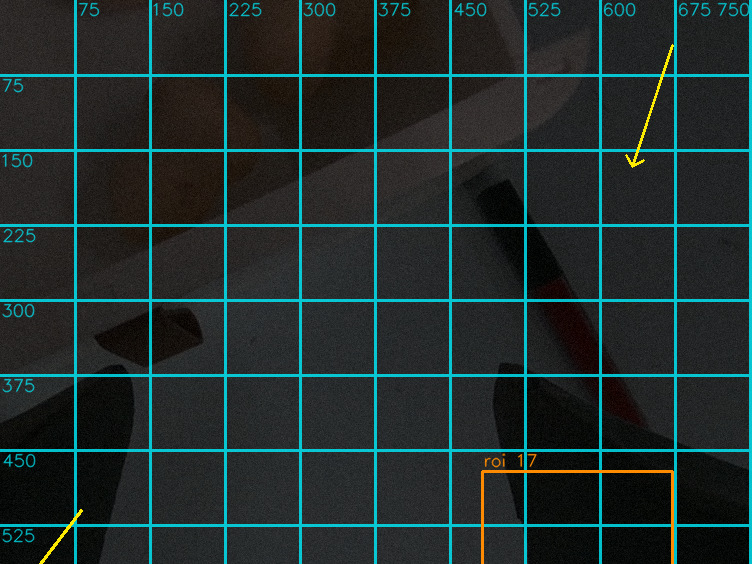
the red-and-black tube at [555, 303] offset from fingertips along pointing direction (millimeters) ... 55
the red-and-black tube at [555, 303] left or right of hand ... right
